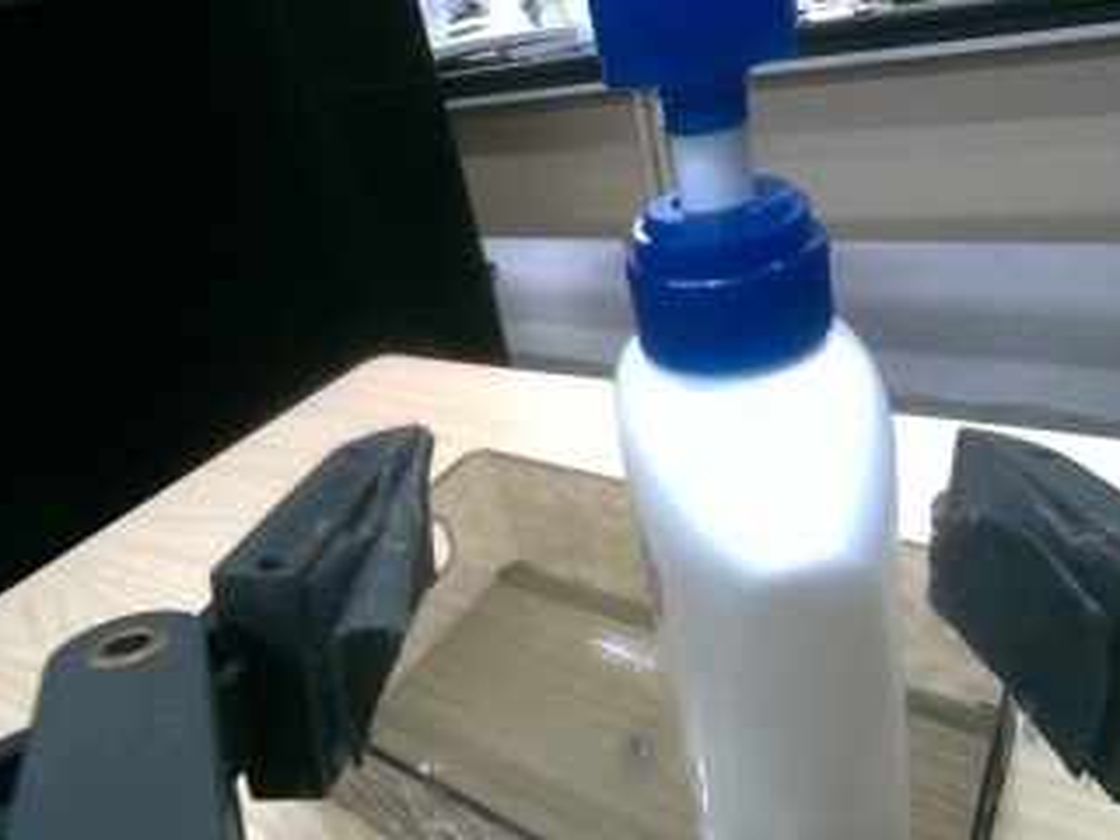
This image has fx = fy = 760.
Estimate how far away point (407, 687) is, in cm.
35.9
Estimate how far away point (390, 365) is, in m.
0.689
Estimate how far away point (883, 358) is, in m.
1.699
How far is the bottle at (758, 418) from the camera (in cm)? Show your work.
Real size: about 4.5 cm
Edges: (621, 427), (887, 411)
Size in pixels = sqrt((887 - 621)^2 + (427 - 411)^2) = 266 px
Distance = focal length * real size / size in pixels = 760 * 4.5 / 266 = 12.9 cm
